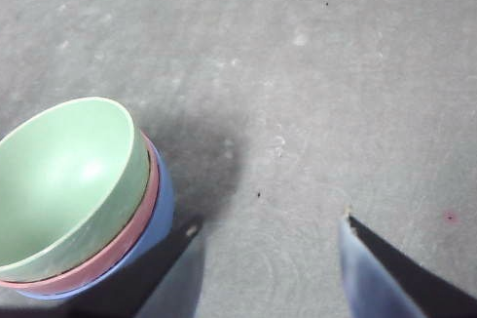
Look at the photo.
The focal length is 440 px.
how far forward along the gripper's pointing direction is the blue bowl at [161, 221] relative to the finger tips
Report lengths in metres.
Approximately 0.176 m.

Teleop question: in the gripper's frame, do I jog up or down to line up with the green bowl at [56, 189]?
Move down.

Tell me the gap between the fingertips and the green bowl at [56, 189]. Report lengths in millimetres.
My estimate: 324 mm.

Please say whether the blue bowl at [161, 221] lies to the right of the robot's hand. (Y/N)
N

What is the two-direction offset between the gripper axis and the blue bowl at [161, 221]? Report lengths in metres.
Move 0.086 m to the left and 0.108 m down.

